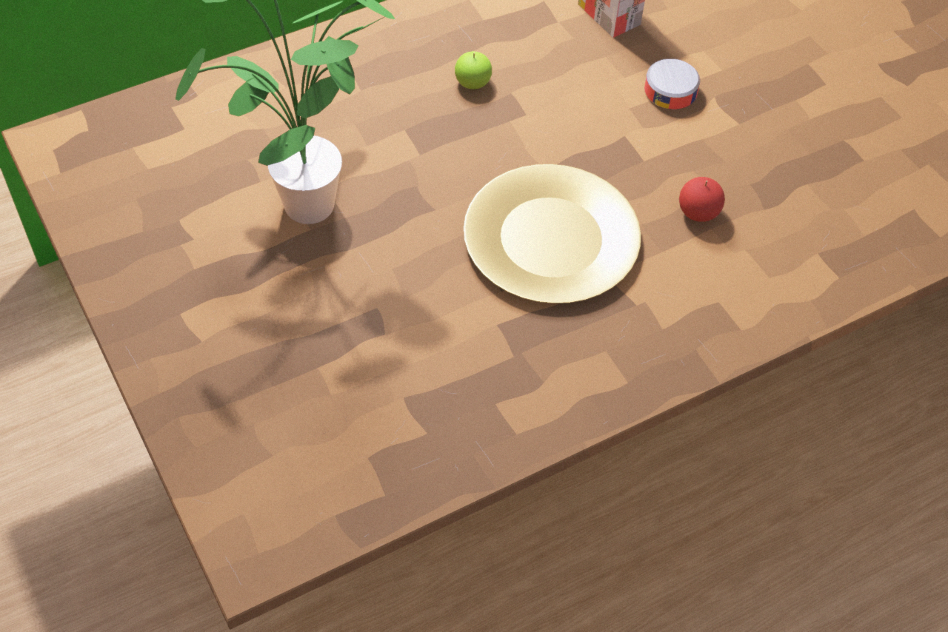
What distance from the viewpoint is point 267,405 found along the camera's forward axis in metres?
1.770

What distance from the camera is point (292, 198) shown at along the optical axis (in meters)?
1.889

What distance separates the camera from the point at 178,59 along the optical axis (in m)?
2.480

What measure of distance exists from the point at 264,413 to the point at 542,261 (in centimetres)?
45.9

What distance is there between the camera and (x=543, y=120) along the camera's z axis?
2084 millimetres

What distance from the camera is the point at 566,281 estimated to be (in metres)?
1.894

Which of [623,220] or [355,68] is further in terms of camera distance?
[355,68]

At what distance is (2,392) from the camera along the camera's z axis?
2.541 m

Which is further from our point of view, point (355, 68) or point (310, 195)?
point (355, 68)

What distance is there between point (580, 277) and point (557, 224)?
103 mm

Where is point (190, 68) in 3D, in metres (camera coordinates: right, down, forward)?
(-0.351, -0.307, 1.647)

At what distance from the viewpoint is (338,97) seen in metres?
2.099

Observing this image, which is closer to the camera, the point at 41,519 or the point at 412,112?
the point at 412,112

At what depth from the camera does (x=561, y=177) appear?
200.0 cm

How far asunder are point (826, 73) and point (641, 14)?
12.48 inches

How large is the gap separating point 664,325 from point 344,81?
557 millimetres

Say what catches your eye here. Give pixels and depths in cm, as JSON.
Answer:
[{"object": "plate", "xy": [552, 233], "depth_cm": 194.9}]

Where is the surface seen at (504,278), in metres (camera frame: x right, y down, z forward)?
(0.044, -0.053, 1.886)
